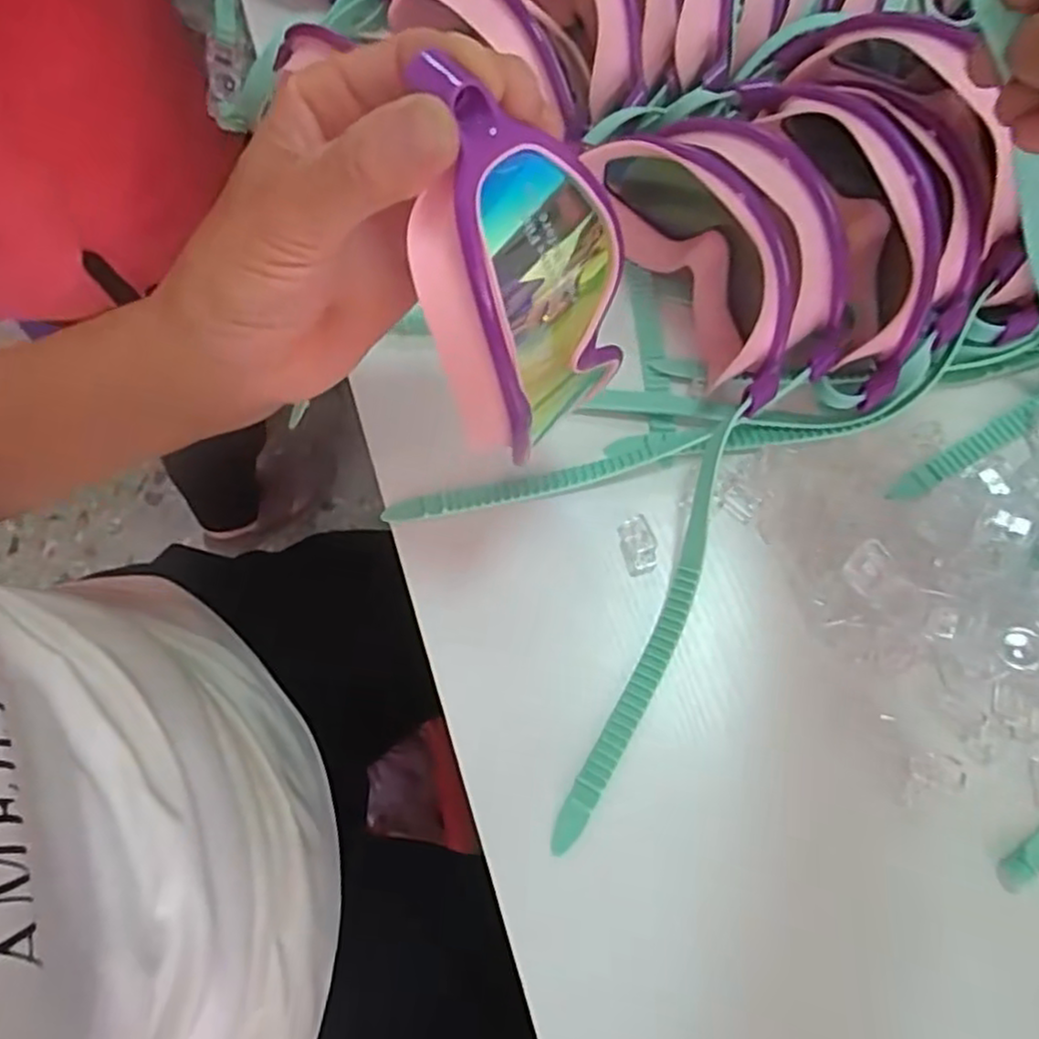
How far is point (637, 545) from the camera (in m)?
0.320
